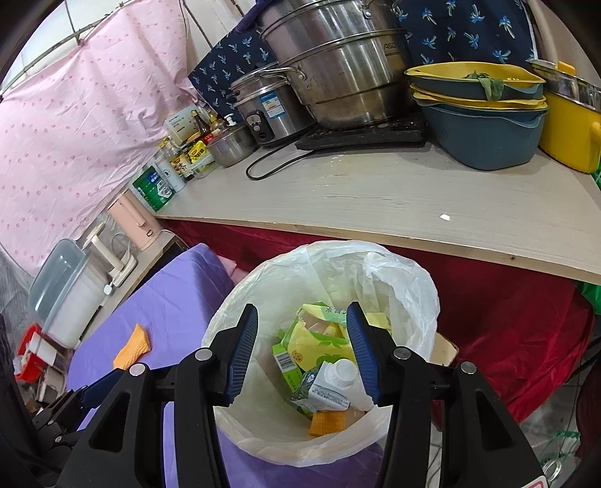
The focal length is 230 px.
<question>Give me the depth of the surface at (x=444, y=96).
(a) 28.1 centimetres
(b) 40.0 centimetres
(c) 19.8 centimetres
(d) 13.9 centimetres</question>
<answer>(c) 19.8 centimetres</answer>
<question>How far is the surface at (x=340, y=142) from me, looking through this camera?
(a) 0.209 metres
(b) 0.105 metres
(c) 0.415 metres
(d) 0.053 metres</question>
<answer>(c) 0.415 metres</answer>
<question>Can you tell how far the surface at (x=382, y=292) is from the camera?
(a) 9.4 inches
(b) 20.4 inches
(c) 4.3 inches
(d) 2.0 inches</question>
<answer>(a) 9.4 inches</answer>
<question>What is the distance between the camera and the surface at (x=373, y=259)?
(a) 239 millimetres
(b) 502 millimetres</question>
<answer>(a) 239 millimetres</answer>
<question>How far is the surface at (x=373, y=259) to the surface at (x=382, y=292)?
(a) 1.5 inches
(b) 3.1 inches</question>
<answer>(a) 1.5 inches</answer>
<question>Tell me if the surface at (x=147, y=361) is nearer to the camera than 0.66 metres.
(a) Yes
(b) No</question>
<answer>(a) Yes</answer>
